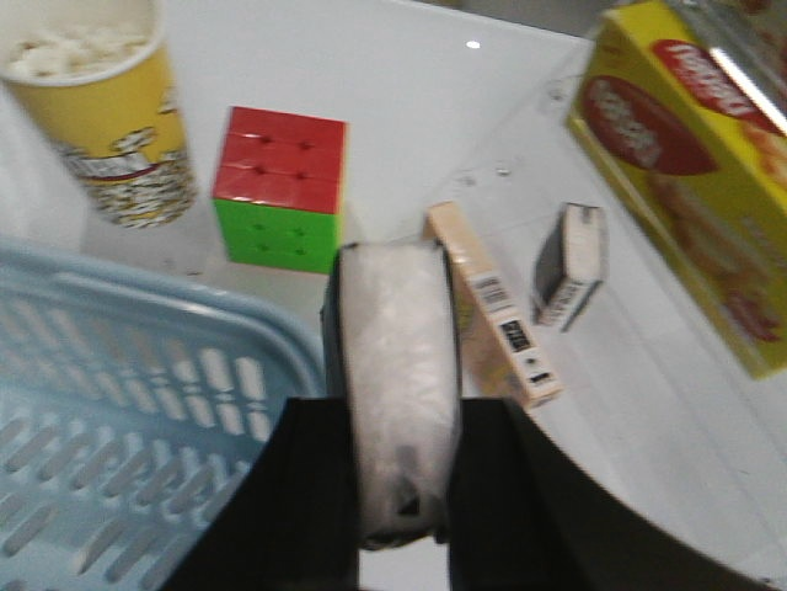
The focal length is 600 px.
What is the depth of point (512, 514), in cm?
8.3
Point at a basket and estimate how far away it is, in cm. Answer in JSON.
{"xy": [145, 382], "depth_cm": 35.5}
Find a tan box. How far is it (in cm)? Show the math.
Location: (507, 363)
Opposite edges: (426, 216), (529, 407)
Size in the image = sqrt((529 - 426)**2 + (407 - 216)**2) = 217 px
Real size ~ 14.9 cm
Depth = focal length * real size / size in the image = 600 * 14.9 / 217 = 41.2 cm
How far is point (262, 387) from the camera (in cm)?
31.7
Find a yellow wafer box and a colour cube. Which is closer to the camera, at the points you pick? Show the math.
Yellow wafer box: pixel (684, 148), depth ~ 32.0 cm
Colour cube: pixel (277, 187), depth ~ 42.5 cm
Compare the depths: 32.0 < 42.5
Closer: yellow wafer box
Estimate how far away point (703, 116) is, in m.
0.303
